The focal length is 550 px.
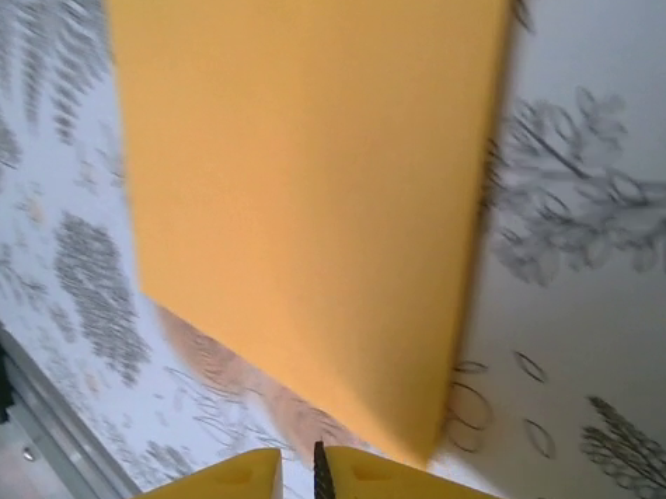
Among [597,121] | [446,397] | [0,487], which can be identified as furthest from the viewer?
[0,487]

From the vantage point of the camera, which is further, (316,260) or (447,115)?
(316,260)

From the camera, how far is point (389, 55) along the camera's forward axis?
79 millimetres

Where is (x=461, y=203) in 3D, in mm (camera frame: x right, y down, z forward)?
(18, -6, 79)

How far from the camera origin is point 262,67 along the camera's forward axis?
96mm

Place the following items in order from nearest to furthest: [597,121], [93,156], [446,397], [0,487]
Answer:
1. [597,121]
2. [446,397]
3. [93,156]
4. [0,487]

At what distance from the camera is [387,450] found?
4.21 inches

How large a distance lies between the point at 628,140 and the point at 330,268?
53 millimetres

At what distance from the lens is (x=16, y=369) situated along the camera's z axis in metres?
0.297

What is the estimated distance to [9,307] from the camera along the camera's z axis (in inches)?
10.27

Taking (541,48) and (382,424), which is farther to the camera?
(382,424)

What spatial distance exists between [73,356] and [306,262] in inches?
6.24

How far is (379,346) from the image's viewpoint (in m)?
0.099

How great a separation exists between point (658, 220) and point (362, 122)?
0.042m

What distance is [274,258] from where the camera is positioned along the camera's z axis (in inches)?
4.36

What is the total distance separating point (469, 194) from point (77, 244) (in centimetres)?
14.3

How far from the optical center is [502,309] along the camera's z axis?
0.081m

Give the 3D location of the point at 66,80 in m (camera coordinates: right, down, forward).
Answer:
(-0.073, -0.046, 0.145)

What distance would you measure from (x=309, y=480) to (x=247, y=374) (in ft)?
0.096

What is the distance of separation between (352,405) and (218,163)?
0.057 meters

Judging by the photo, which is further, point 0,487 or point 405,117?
point 0,487

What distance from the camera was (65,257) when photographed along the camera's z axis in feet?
0.616

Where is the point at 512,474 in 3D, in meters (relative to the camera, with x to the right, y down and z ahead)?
(0.029, 0.037, 0.090)
